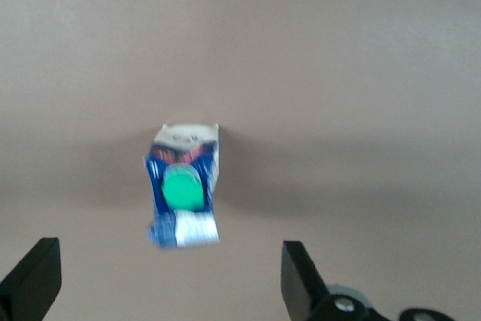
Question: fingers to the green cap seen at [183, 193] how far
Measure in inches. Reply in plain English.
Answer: 5.6 inches.

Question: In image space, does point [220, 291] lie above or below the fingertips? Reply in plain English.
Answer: Point [220, 291] appears below the fingertips in the photo.

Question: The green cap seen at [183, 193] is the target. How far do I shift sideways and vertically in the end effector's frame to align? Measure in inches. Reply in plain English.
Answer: Shift 0.1 inches to the left and 0.9 inches down.

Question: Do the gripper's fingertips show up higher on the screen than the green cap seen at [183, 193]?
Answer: No.

